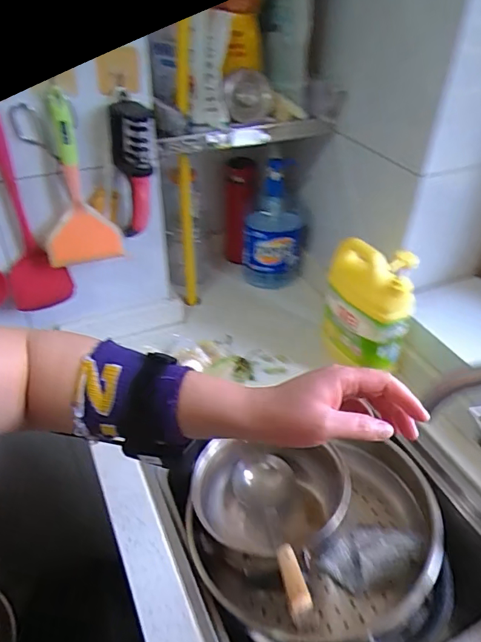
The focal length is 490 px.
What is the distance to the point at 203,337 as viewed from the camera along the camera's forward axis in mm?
935

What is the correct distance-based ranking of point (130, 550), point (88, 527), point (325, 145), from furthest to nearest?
point (88, 527), point (325, 145), point (130, 550)

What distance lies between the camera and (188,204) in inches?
39.11

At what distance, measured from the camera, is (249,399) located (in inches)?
15.46

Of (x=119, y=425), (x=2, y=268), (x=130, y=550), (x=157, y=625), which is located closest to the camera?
(x=119, y=425)

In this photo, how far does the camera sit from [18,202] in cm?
73.0

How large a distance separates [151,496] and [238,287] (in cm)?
54.9

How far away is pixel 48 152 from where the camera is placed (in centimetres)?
72.6

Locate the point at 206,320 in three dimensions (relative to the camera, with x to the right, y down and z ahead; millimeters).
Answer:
(-71, -1, 1009)

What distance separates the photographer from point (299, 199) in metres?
1.024

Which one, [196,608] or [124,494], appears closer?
[196,608]

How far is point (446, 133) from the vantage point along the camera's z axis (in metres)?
0.642

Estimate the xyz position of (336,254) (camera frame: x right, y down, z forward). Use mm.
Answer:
(160, -111, 810)

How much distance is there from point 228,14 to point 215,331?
0.574m

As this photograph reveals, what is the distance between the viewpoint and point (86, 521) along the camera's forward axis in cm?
102.2

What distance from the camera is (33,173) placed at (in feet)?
2.460

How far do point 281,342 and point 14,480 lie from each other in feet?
2.044

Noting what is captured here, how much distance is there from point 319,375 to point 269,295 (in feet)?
2.347

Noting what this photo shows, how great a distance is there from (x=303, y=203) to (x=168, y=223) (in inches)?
11.27

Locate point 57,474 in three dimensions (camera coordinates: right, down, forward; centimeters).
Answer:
(-38.1, 32.0, 101.0)

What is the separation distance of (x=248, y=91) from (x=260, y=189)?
8.63 inches

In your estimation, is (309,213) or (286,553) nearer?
(286,553)

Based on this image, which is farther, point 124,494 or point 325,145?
point 325,145
